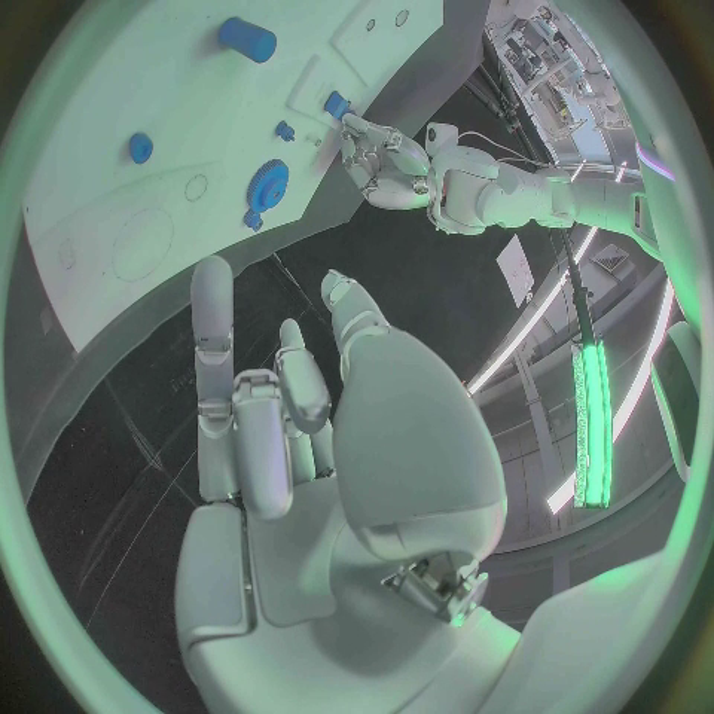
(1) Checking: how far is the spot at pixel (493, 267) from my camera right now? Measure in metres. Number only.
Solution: 0.91
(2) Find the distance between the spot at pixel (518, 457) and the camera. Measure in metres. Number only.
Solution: 2.02
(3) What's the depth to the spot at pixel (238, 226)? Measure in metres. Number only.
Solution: 0.23
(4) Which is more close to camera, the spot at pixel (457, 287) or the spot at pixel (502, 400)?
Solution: spot at pixel (457, 287)
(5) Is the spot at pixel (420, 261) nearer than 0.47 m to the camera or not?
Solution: no
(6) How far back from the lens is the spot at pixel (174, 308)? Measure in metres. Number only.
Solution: 0.21
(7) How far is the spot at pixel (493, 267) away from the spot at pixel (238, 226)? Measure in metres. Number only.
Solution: 1.19
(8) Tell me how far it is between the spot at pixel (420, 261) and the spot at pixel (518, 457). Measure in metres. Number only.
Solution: 2.67
